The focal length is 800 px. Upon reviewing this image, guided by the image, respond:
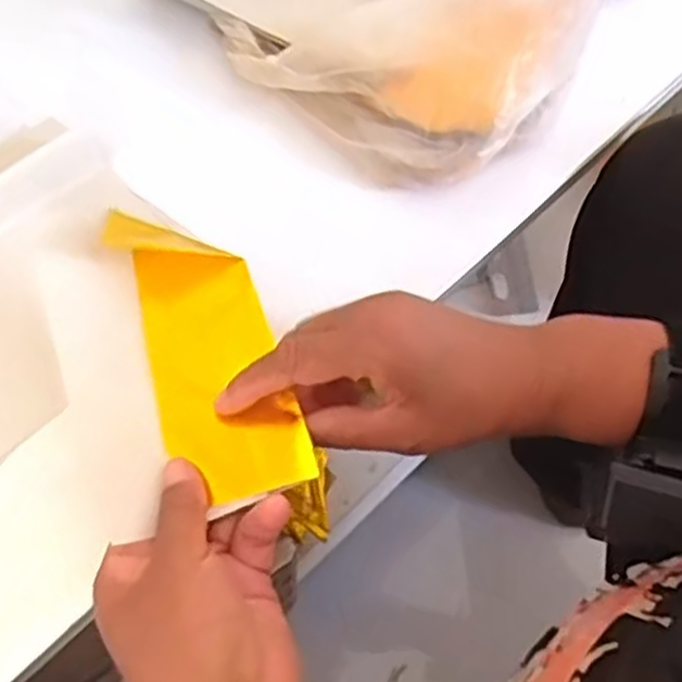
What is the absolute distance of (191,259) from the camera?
0.394m

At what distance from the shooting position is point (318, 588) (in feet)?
3.754

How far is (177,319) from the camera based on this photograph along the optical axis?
38.8 cm

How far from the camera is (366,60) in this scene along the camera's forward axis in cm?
48.6

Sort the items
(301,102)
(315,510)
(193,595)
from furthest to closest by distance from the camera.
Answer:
(315,510), (301,102), (193,595)

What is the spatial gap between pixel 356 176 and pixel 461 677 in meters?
0.904

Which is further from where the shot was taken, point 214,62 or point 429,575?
point 429,575

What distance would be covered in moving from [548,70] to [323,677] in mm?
953

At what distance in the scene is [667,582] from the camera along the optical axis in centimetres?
37.2

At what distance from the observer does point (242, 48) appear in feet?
1.696

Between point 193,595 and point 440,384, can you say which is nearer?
point 193,595

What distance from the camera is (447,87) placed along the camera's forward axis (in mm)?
470

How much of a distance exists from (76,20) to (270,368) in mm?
354

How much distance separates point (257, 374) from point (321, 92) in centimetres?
22.3

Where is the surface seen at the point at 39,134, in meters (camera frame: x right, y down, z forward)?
(-0.202, -0.139, 0.524)

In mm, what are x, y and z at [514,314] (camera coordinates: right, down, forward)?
(171, -27, 804)

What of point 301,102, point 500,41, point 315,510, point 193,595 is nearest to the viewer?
point 193,595

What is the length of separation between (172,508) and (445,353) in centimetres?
13.4

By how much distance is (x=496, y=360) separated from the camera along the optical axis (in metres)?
0.359

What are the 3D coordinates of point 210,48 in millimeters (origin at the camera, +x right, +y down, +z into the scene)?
(-91, -203, 545)

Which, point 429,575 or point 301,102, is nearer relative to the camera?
point 301,102

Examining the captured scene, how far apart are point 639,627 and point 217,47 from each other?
1.409ft

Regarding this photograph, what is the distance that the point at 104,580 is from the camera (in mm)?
331
